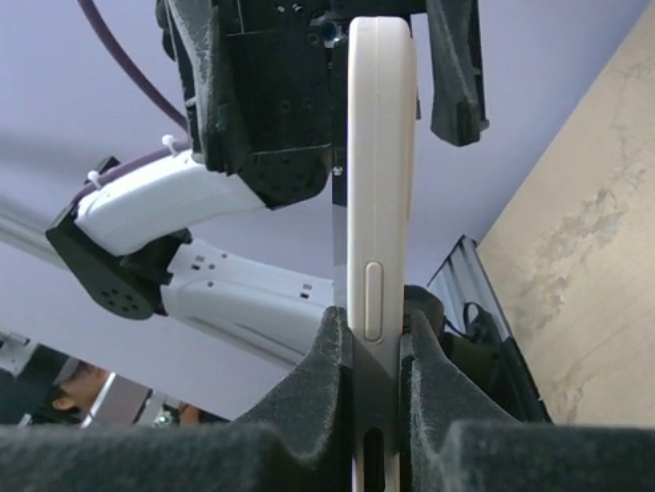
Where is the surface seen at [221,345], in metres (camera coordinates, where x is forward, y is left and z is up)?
(1.089, 0.193, -0.184)

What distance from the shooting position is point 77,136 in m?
0.792

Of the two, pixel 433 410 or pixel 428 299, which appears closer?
pixel 433 410

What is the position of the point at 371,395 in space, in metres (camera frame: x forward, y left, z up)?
(0.090, -0.007, -0.024)

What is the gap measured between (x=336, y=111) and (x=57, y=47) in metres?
0.619

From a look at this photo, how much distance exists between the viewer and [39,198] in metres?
0.837

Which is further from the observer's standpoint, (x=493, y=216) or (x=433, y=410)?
(x=493, y=216)

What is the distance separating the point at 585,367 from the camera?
1.507ft

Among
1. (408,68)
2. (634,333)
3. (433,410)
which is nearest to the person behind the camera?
(433,410)

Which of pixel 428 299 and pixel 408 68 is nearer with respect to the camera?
pixel 408 68

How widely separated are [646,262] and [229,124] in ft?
1.260

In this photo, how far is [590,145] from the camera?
61.8 cm

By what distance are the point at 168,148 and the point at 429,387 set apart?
1.355ft

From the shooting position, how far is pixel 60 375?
1.263 metres

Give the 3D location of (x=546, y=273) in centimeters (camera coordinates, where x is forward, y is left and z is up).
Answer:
(58.4, -23.0, -2.8)

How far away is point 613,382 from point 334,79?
0.328 meters

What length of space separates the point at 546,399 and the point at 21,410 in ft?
3.555

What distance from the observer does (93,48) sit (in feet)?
2.425

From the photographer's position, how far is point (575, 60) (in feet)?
2.291

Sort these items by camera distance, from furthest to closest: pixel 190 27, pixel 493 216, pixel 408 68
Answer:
pixel 493 216 → pixel 190 27 → pixel 408 68

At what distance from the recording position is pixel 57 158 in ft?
2.648

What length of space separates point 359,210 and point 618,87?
2.041ft

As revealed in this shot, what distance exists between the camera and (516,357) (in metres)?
0.558
